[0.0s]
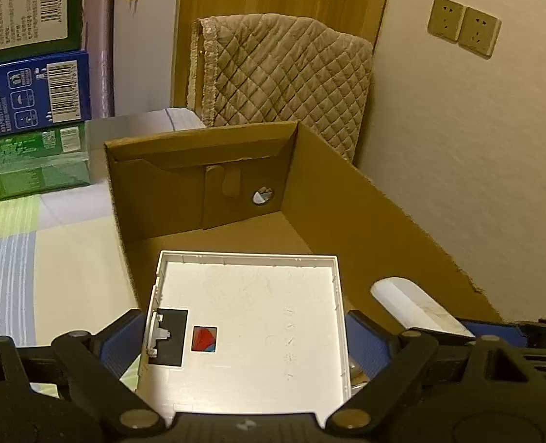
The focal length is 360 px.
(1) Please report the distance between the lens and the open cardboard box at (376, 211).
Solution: Around 31.2 cm.
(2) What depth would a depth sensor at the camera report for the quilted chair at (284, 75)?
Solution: Around 67.1 cm.
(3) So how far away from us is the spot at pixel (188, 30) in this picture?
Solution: Around 57.4 cm.
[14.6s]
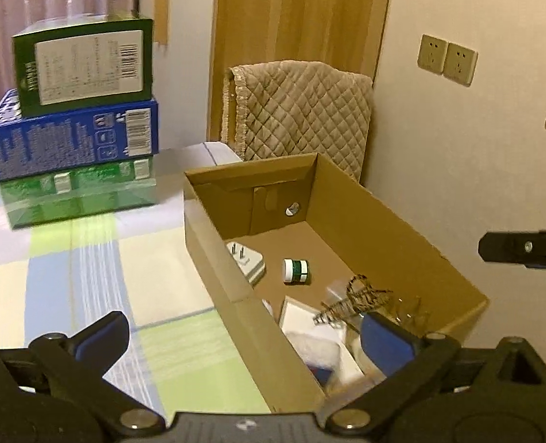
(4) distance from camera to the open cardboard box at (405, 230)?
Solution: Around 41.3 cm.
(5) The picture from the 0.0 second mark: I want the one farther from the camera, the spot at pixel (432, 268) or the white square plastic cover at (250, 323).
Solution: The spot at pixel (432, 268).
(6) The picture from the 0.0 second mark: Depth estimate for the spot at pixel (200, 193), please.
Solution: Around 38.4 cm.
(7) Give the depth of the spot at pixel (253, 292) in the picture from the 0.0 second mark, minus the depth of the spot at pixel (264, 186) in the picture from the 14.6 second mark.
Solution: -36.0 cm.
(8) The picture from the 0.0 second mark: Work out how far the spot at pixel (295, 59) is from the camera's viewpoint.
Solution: Around 66.5 cm.
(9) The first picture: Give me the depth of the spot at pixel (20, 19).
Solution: Around 27.1 cm.
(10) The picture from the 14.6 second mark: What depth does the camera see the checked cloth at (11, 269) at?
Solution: Around 43.0 cm.
